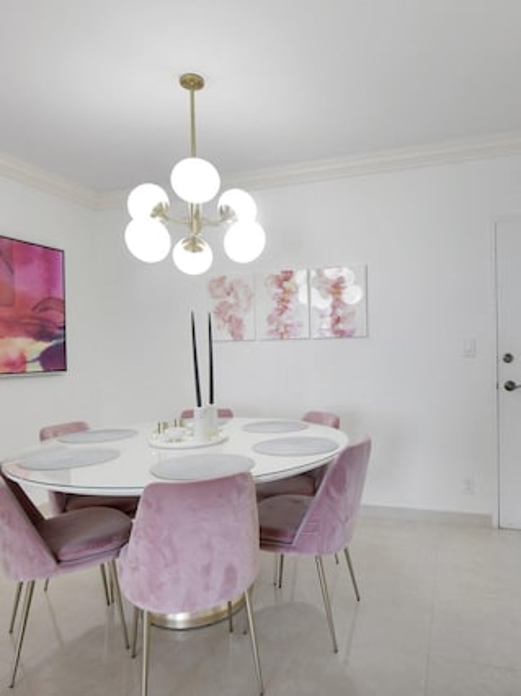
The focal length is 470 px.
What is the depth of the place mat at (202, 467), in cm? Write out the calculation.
Edge pixels: (150, 471), (253, 463)
True size ≈ 36.8 cm
Apparent size = √((253 - 150)² + (471 - 463)²) = 103 px
Depth = focal length · true size / apparent size = 470 · 36.8 / 103 = 167.9 cm
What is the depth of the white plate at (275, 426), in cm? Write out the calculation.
Edge pixels: (242, 426), (307, 426)
True size ≈ 34.4 cm
Apparent size = 307 - 242 = 65 px
Depth = focal length · true size / apparent size = 470 · 34.4 / 65 = 248.7 cm
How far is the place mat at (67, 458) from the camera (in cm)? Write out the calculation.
Edge pixels: (16, 462), (119, 452)
True size ≈ 40.3 cm
Apparent size = √((119 - 16)² + (462 - 452)²) = 103 px
Depth = focal length · true size / apparent size = 470 · 40.3 / 103 = 183.9 cm
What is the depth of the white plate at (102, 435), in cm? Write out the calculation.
Edge pixels: (56, 439), (137, 433)
True size ≈ 39.2 cm
Apparent size = √((137 - 56)² + (439 - 433)²) = 81 px
Depth = focal length · true size / apparent size = 470 · 39.2 / 81 = 227.5 cm
